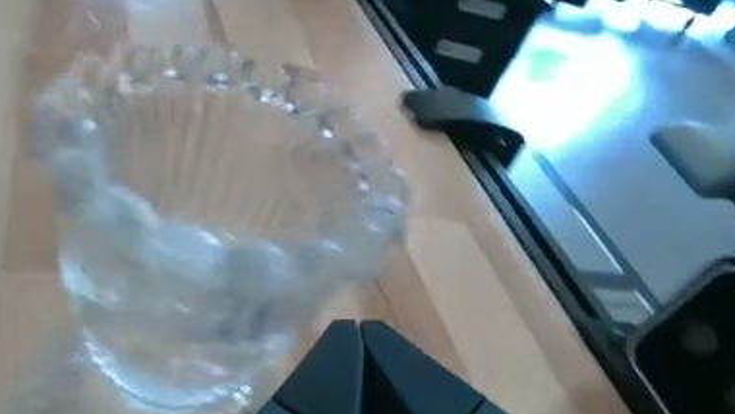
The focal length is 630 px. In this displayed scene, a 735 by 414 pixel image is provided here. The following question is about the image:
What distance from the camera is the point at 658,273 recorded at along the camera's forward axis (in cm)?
207.3

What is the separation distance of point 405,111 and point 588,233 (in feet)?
6.445

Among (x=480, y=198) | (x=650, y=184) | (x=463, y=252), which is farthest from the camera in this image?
(x=650, y=184)

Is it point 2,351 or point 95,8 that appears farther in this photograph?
point 95,8

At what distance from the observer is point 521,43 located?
2.061ft

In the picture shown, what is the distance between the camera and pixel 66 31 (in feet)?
0.813

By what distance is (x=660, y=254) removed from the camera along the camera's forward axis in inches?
85.79

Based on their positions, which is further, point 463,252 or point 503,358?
point 463,252

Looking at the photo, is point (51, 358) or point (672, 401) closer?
point (51, 358)

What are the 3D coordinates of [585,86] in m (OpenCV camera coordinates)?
(1.046, -0.582, 3.198)

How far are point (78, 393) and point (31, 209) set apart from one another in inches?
2.46

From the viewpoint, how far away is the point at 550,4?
62.1 centimetres

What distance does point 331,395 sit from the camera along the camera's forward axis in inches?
2.91

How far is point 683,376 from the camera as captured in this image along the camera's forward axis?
0.185 meters

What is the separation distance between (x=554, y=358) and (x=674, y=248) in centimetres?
225.5

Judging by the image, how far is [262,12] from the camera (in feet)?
1.123

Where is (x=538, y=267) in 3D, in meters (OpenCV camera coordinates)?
(0.065, 0.024, 0.246)

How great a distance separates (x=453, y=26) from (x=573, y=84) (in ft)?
9.024

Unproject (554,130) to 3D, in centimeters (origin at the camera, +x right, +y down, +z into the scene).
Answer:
(75.1, -30.7, 266.2)

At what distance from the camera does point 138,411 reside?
0.134 m

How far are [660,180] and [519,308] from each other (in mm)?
2685

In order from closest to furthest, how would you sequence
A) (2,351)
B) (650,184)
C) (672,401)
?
(2,351) < (672,401) < (650,184)

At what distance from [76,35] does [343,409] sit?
0.232m
